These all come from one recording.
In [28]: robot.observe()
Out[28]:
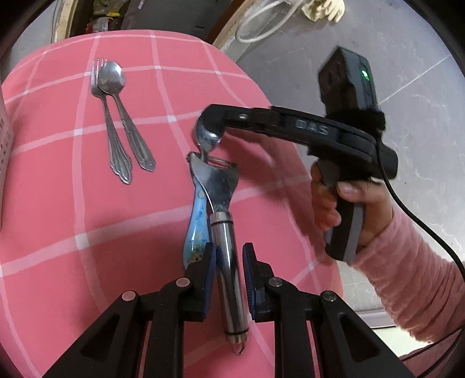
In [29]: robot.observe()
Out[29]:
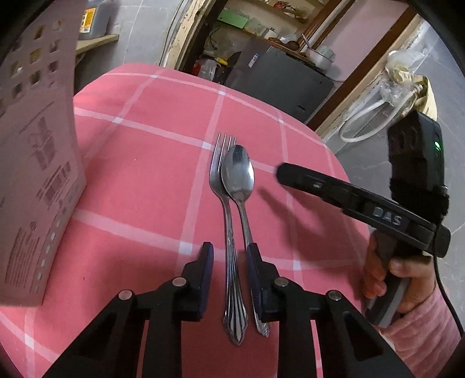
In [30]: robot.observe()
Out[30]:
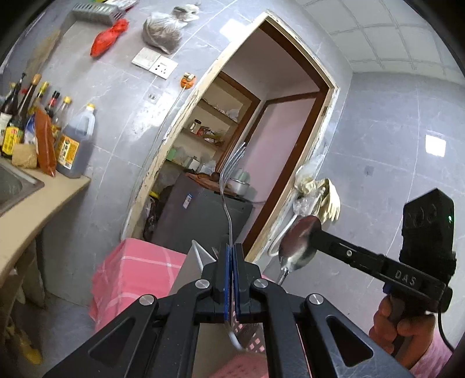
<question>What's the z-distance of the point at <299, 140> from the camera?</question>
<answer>Approximately 41.6 inches.</answer>
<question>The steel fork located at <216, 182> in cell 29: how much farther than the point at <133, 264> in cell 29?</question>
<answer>2.4 inches behind.</answer>
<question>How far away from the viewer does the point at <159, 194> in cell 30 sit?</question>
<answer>Around 71.5 inches.</answer>
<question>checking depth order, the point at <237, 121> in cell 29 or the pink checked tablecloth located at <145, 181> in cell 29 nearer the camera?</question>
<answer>The closer one is the pink checked tablecloth located at <145, 181> in cell 29.</answer>
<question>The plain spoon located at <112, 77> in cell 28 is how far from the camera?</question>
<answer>It's 5.8 inches away.</answer>
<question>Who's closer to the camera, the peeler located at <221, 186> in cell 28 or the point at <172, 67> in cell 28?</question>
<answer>The peeler located at <221, 186> in cell 28.</answer>
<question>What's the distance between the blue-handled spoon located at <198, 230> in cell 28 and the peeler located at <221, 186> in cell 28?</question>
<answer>~1.7 inches</answer>
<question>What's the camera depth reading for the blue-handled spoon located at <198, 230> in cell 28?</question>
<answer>About 5.4 inches.</answer>
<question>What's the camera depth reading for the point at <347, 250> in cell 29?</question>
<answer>It's roughly 7.1 inches from the lens.</answer>
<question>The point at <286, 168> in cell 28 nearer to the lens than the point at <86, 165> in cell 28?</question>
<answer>nope</answer>
